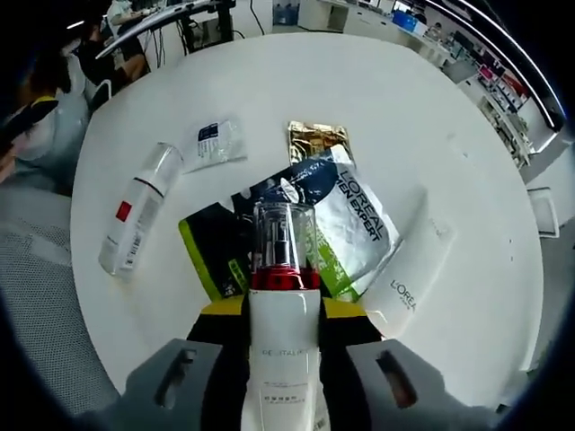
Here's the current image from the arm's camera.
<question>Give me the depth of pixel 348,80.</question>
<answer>22.7 cm</answer>
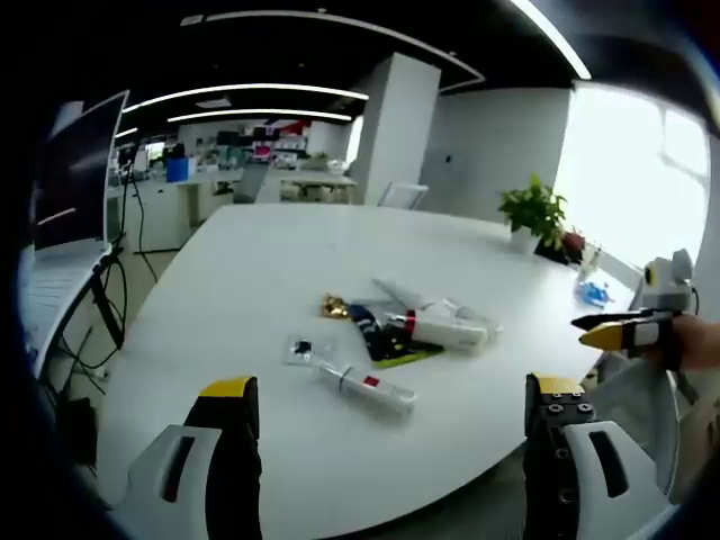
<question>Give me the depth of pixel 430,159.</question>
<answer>336.4 cm</answer>
